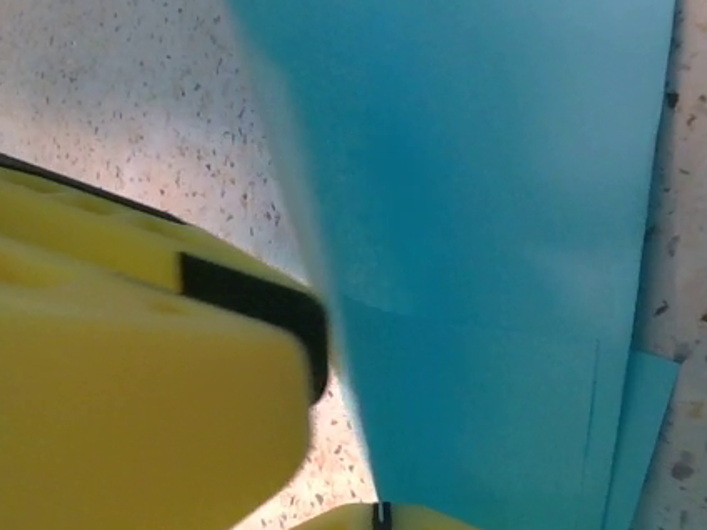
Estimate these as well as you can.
Can you see whether the paper at pixel x=509, y=224 or the spot at pixel x=44, y=364 is farther from the camera?

paper at pixel x=509, y=224

How much distance separates the camera from the spot at pixel x=646, y=14 in centimetres? Leave out the unit.

10

How far is the spot at pixel x=371, y=515 from me, looking through this camera in centimetres? Leave out the unit.

8

The spot at pixel x=19, y=270 closer than 3 centimetres to the lens?

no

Tell me the depth offset from the spot at pixel x=249, y=40 to the spot at pixel x=32, y=147. Use centimetres. Leave out the unit.

15

